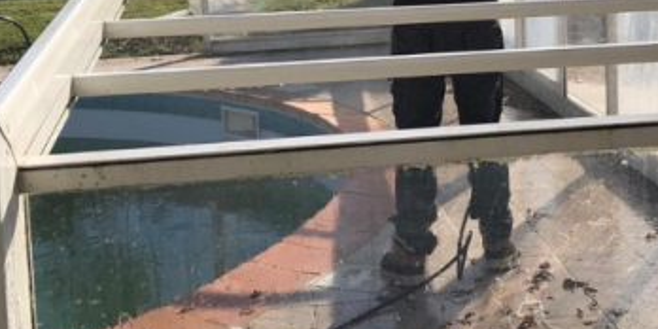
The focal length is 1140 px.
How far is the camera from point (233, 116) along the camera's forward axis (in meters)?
8.22

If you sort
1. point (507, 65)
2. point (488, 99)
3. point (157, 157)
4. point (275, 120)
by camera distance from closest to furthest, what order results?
point (157, 157), point (507, 65), point (488, 99), point (275, 120)

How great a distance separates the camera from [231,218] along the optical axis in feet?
5.51

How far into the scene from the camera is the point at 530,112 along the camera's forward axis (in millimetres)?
7038

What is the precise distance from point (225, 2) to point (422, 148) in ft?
33.9

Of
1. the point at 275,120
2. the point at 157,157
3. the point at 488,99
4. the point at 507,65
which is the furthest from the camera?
the point at 275,120

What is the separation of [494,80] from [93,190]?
8.59 ft

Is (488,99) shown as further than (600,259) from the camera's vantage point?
Yes

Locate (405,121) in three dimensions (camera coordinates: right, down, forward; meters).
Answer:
(0.27, -0.15, 4.05)

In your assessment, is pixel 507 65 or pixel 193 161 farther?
pixel 507 65

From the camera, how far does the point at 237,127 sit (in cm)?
816

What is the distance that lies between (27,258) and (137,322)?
17 centimetres

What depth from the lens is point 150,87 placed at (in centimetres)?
225

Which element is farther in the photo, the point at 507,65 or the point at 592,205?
the point at 507,65

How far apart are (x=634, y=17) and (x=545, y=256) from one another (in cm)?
460

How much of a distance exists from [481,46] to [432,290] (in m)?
2.50

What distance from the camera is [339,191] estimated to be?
162cm

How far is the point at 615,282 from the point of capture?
5.41 feet

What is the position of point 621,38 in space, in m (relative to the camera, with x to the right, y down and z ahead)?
(1.64, -0.71, 6.27)

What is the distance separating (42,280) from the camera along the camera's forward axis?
1.59 meters

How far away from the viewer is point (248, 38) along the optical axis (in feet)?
32.3

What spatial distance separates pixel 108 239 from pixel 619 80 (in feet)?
15.5

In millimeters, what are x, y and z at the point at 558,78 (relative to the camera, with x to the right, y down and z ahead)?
(1377, -515, 6749)
